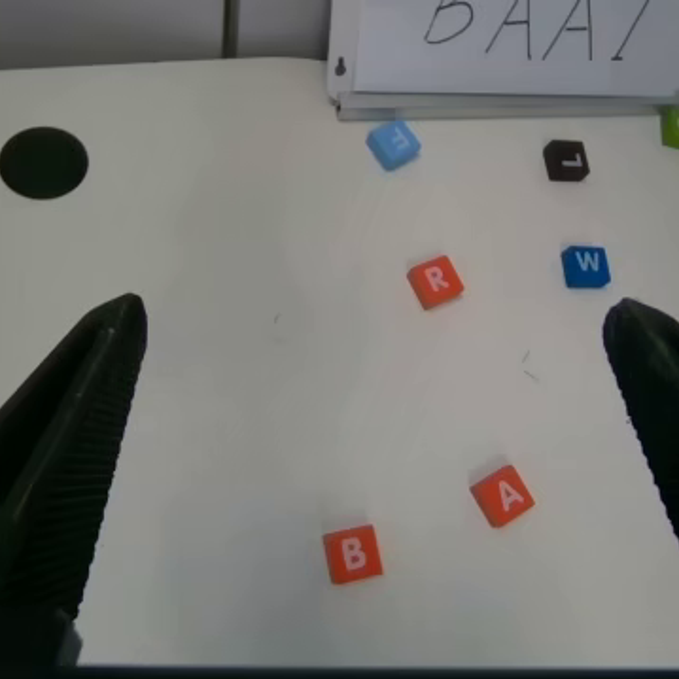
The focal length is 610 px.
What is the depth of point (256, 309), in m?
0.418
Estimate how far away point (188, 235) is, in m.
0.425
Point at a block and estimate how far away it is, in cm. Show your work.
Pixel: (354, 557)
Edges: (347, 531), (358, 579)
Size in pixels = sqrt((358 - 347)^2 + (579 - 531)^2) = 49 px
Actual size: about 2.8 cm
Depth = focal length * actual size / size in pixels = 610 * 2.8 / 49 = 34.9 cm
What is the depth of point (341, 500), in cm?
38.8
